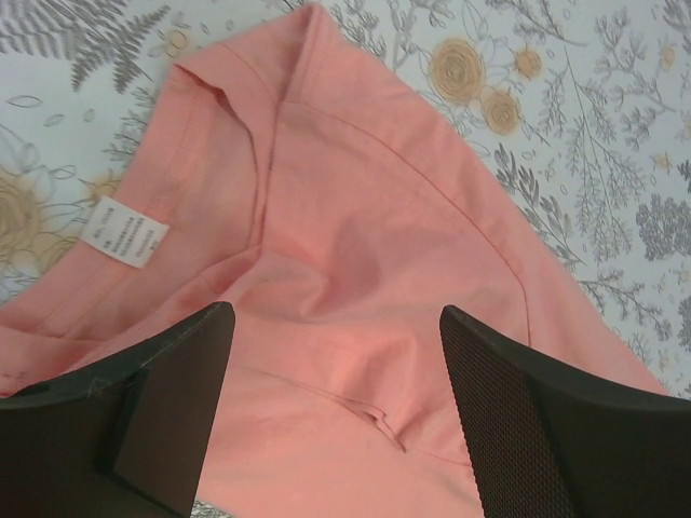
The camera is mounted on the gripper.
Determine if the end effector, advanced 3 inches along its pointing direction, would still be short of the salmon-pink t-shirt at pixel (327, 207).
Yes.
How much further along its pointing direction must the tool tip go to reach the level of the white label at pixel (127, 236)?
Estimated 6.2 centimeters.
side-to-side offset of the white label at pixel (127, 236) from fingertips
Approximately 10.3 centimeters to the left.
